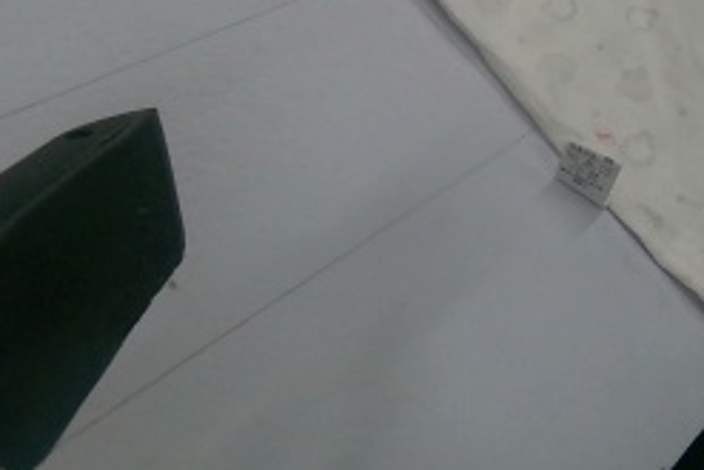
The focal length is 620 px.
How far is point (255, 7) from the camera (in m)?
0.223
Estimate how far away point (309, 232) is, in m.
0.186
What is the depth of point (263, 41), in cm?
21.7
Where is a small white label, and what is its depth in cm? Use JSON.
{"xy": [588, 172], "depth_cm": 20.6}
